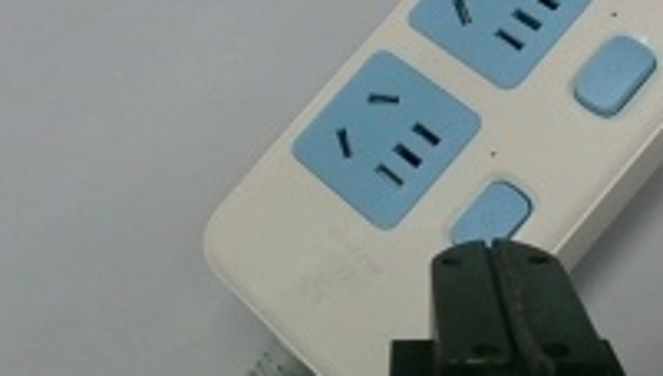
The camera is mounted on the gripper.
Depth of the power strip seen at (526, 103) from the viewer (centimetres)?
Depth: 15.9 cm.
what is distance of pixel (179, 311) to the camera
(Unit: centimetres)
20.7 cm, roughly.
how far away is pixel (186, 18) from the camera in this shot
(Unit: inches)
Pixel (186, 18) sits about 9.6 in away.
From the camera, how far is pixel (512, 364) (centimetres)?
7.9 cm from the camera.
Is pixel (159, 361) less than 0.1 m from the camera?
No.
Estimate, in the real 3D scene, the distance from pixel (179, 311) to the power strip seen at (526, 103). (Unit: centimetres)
~11.2 cm
